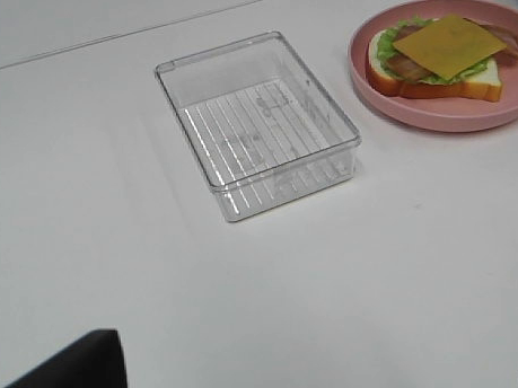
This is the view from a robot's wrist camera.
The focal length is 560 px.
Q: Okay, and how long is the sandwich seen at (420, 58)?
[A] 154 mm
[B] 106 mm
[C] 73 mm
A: [A] 154 mm
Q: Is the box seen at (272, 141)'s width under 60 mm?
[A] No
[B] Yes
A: [A] No
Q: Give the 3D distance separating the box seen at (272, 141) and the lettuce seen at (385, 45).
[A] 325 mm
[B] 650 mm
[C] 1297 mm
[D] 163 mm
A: [D] 163 mm
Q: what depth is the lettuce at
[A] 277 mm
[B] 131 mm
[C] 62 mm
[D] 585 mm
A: [D] 585 mm
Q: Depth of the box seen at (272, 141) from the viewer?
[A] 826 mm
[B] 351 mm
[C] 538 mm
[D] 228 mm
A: [C] 538 mm
